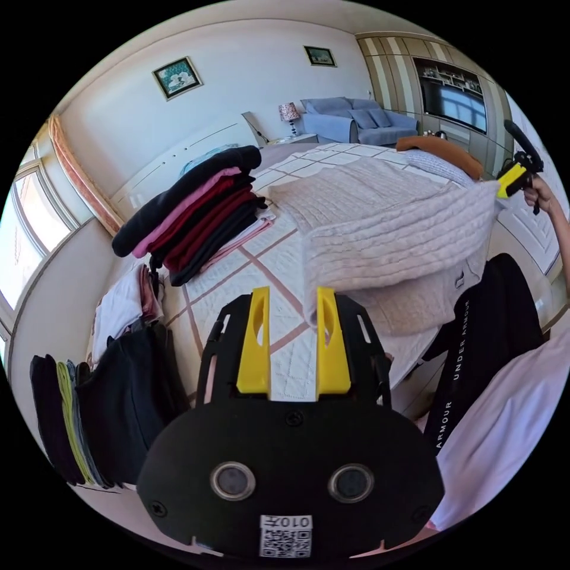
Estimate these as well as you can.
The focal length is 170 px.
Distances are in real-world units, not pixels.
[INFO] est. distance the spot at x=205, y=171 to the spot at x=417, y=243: 43.3 cm
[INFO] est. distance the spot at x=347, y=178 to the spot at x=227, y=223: 39.3 cm
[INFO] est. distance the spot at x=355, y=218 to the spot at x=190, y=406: 49.0 cm
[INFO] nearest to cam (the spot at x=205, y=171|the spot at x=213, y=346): the spot at x=213, y=346
